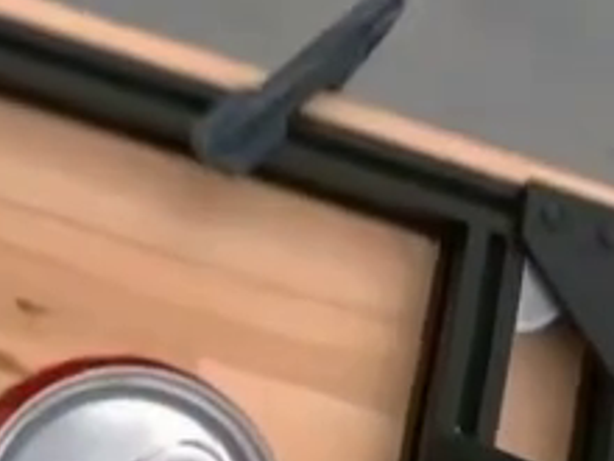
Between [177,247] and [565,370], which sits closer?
[177,247]

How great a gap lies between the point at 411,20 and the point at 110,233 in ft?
3.832

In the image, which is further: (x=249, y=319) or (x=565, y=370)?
(x=565, y=370)

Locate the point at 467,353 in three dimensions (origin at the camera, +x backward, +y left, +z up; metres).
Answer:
(-0.302, -0.048, -0.039)

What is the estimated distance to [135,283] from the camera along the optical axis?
28.4 centimetres

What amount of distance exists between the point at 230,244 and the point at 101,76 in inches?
2.69

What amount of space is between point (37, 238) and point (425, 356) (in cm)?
13.2

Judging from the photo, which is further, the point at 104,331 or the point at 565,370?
the point at 565,370

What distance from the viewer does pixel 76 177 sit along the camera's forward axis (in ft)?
0.947

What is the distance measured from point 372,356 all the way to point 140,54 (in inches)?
4.94

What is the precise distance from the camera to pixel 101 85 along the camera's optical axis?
28.9 centimetres

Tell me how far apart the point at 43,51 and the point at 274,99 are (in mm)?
75

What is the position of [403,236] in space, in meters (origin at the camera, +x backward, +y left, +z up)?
(-0.325, -0.030, -0.002)

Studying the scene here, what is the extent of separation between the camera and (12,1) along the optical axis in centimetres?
29.0

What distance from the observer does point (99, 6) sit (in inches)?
48.59

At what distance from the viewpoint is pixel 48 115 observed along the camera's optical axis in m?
0.292

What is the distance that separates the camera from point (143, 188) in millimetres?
296

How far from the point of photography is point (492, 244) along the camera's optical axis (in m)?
0.318

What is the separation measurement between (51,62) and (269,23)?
1.058 m

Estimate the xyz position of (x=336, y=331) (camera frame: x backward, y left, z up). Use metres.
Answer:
(-0.304, -0.008, -0.033)

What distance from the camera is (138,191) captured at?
0.295 metres
